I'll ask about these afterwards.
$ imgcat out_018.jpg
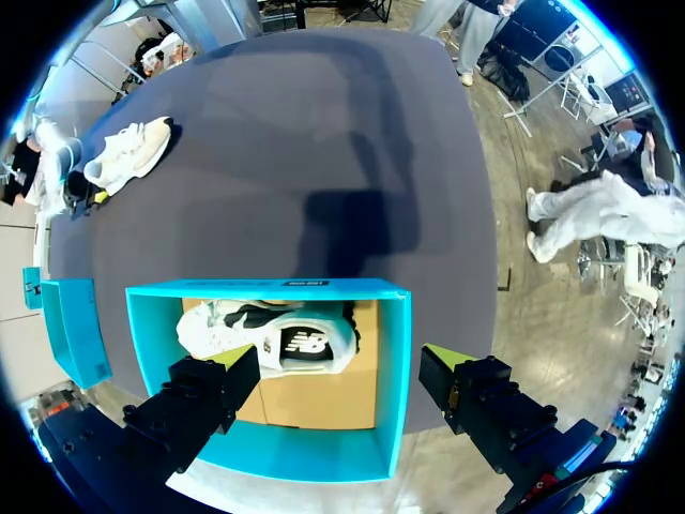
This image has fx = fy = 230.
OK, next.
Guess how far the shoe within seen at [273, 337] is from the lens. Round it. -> about 25 cm
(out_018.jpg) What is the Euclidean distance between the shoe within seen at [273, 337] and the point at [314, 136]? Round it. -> about 33 cm
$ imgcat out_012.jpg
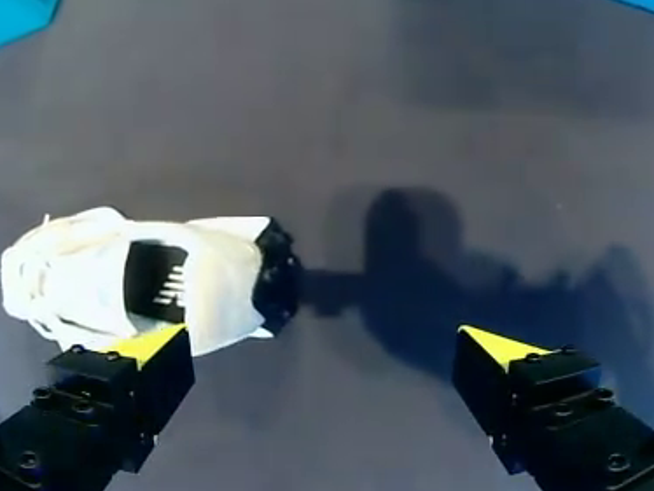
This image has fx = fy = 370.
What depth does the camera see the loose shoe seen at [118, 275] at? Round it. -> about 20 cm
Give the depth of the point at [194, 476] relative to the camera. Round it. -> about 31 cm
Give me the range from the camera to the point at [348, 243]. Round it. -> about 28 cm
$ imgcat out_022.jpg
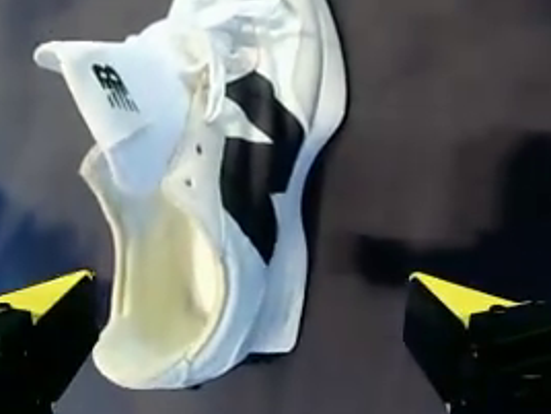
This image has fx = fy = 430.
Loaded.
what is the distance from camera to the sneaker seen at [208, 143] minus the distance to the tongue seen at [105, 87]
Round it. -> about 5 cm
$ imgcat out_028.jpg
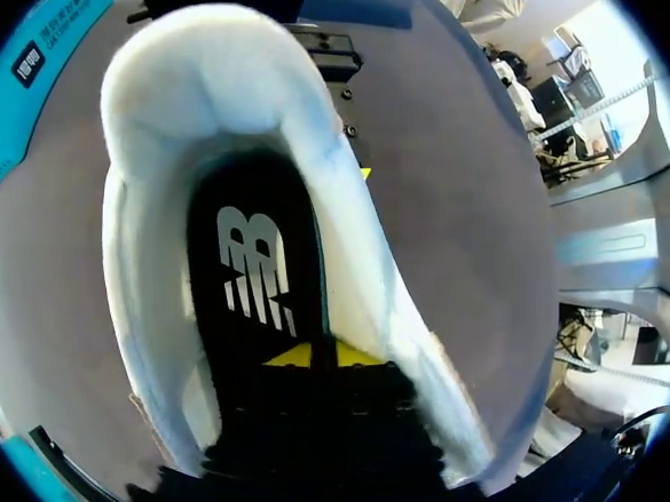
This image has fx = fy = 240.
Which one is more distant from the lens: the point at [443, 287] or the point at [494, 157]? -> the point at [494, 157]
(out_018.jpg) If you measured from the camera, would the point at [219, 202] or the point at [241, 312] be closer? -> the point at [241, 312]
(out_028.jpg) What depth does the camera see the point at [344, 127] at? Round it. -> about 10 cm
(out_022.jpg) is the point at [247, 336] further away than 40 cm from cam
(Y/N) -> N
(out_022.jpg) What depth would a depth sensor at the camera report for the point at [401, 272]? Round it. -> about 25 cm
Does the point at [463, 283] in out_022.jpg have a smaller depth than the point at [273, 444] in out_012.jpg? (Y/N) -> Y
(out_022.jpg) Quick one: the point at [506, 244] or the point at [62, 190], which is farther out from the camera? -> the point at [62, 190]
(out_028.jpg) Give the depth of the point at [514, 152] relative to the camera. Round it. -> about 21 cm
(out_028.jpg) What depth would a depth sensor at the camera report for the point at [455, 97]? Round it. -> about 19 cm
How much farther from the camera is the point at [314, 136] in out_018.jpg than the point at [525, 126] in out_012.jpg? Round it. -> 9 cm
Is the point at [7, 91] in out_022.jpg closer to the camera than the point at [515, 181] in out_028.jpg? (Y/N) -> N
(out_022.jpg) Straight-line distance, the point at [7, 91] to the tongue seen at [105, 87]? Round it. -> about 41 cm
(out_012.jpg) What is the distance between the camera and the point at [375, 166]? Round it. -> about 28 cm
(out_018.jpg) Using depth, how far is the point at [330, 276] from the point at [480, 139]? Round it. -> about 41 cm
